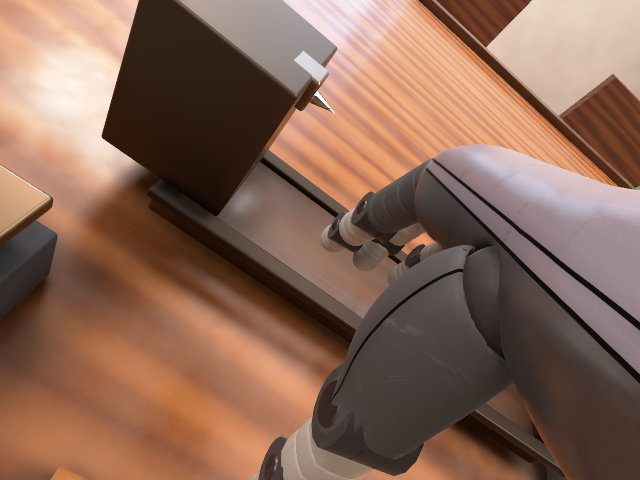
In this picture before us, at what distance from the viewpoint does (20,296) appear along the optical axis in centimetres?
19.0

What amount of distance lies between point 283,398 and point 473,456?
16.5 centimetres

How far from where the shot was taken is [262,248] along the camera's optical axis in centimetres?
26.0

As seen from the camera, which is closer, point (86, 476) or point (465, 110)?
point (86, 476)

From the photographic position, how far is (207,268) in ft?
0.87

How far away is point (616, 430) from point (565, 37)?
13.531ft

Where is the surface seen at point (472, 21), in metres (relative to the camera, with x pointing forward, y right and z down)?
(1.680, 0.632, -0.905)

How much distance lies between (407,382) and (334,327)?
0.701 ft

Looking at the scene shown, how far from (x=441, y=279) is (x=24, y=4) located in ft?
1.22

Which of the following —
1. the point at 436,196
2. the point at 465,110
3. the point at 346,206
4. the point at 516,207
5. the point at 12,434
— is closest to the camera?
the point at 516,207

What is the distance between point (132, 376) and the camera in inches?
8.12

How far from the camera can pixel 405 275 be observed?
0.280 feet

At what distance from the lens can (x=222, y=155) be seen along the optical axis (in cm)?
21.9

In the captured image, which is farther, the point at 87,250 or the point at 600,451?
the point at 87,250

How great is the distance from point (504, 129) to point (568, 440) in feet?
2.93

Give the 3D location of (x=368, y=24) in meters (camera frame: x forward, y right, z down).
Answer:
(0.709, 0.085, -0.377)

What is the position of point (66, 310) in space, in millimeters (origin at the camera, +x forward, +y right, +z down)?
(205, -128, 36)

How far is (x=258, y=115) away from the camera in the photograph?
197 millimetres

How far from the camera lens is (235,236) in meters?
0.25

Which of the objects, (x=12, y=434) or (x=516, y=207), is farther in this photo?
(x=12, y=434)

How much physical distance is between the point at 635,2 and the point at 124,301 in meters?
4.14

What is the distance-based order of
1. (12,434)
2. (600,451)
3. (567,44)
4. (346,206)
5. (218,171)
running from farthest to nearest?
(567,44)
(346,206)
(218,171)
(12,434)
(600,451)

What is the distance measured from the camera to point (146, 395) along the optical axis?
0.673 feet
